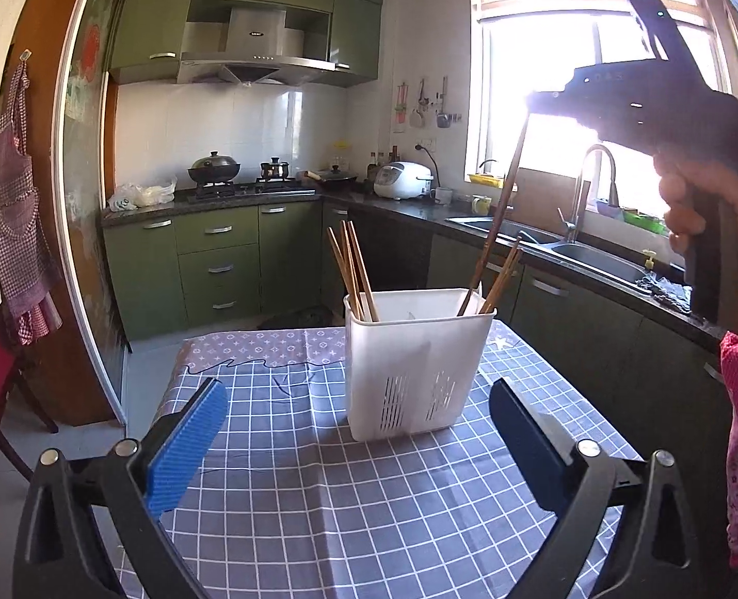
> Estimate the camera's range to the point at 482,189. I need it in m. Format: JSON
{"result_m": 1.56}
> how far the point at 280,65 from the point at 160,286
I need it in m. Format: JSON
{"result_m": 1.44}
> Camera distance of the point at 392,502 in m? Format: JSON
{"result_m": 0.26}
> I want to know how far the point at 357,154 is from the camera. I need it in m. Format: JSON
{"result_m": 2.16}
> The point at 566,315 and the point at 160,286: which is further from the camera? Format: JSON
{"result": "point at 160,286"}
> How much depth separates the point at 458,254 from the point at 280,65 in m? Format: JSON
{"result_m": 0.34}
